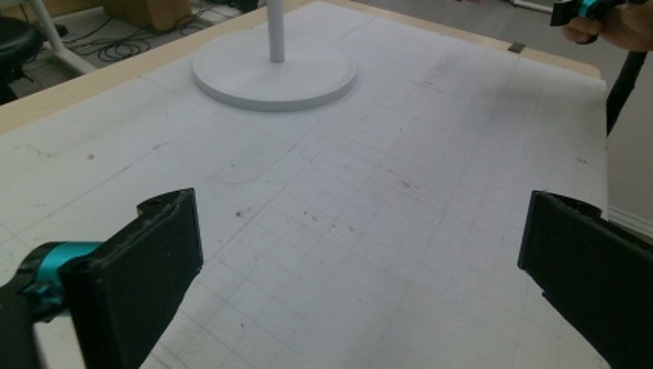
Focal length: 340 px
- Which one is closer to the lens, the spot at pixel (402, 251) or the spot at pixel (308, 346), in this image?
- the spot at pixel (308, 346)
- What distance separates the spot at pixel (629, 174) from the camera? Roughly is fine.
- about 134 centimetres
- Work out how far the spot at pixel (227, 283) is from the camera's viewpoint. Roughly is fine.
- about 22 centimetres
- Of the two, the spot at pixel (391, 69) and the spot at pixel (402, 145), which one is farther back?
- the spot at pixel (391, 69)
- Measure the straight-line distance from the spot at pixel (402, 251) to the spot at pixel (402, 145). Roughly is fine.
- about 13 centimetres
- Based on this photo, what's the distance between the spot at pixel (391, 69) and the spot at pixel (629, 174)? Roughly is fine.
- about 144 centimetres
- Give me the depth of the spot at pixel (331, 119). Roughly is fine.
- about 36 centimetres
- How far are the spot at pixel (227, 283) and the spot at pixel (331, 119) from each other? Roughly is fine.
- about 21 centimetres
